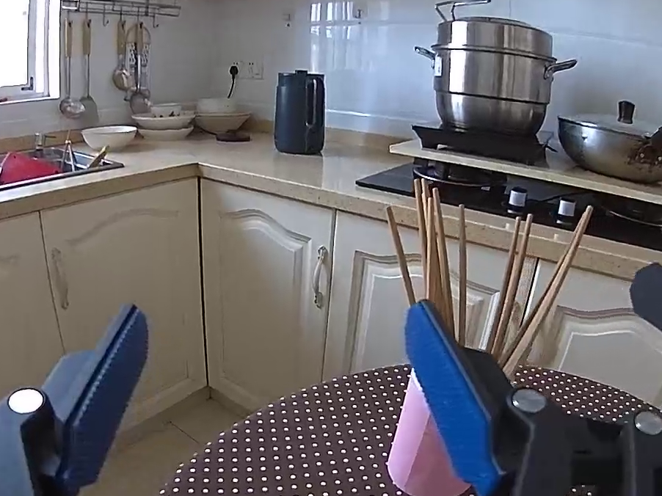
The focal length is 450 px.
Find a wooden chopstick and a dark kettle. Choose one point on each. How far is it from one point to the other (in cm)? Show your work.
Wooden chopstick: pixel (537, 317), depth ≈ 28.0 cm
Dark kettle: pixel (301, 92), depth ≈ 120.2 cm
Difference in the image plane ≈ 38.5 cm
Depth difference = 120.2 - 28.0 = 92.2 cm
Straight-line distance = sqrt(difference in the image plane^2 + depth difference^2) = sqrt(38.5^2 + 92.2^2) = 99.9 cm
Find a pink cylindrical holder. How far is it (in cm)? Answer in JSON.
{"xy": [419, 462], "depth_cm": 28.3}
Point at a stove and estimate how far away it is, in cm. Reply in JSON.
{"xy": [627, 221], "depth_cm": 68.6}
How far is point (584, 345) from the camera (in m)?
0.601
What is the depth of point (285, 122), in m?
1.237
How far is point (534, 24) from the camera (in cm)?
103.5
